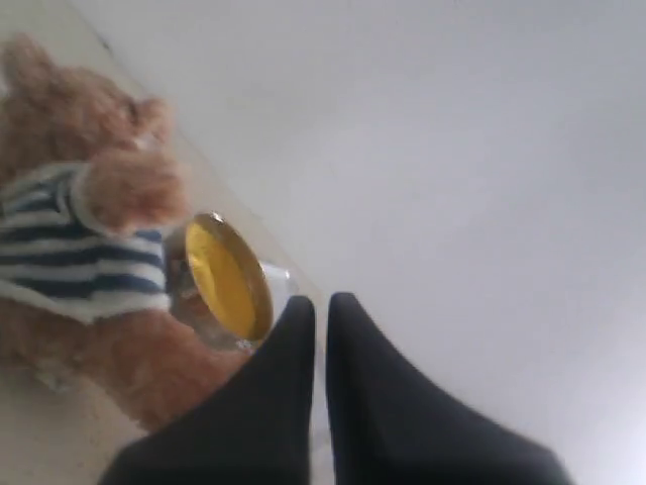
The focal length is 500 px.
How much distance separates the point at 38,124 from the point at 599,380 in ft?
3.911

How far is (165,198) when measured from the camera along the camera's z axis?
0.797 ft

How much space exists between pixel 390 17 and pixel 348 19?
50mm

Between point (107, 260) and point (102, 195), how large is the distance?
3.5cm

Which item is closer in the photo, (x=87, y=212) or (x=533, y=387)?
(x=87, y=212)

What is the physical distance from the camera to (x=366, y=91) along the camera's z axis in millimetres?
657

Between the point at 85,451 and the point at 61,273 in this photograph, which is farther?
the point at 85,451

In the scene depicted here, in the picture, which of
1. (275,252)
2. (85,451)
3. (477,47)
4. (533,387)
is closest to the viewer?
(85,451)

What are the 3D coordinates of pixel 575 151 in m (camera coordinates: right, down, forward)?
(0.365, -0.099, 0.719)

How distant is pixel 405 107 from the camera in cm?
67.2

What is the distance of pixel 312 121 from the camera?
0.680m

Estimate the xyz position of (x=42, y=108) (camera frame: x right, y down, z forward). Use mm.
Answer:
(-154, -61, 277)

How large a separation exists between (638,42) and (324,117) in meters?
0.399

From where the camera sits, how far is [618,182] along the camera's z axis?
75.8cm

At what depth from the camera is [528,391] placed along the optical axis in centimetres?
112.1

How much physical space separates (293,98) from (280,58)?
5.6cm

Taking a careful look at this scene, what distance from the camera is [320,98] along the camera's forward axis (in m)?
0.660

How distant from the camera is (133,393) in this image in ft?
0.838

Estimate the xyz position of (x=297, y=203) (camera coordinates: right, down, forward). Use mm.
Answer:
(-37, -25, 764)

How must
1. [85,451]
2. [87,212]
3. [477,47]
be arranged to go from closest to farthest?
1. [87,212]
2. [85,451]
3. [477,47]

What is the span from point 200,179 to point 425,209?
347 millimetres

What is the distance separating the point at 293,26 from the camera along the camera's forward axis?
0.603 metres

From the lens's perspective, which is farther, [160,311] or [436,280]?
[436,280]
